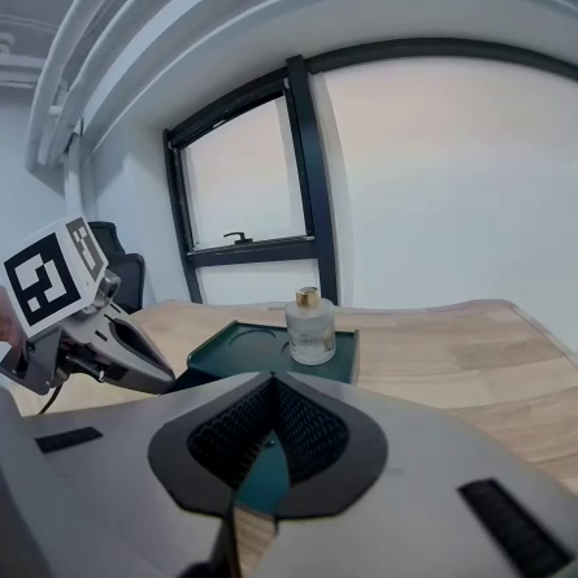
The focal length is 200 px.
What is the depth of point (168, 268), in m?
1.072
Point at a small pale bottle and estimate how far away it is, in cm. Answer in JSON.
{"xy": [311, 320], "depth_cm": 23.2}
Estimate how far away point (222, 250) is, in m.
1.064
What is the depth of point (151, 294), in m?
0.987
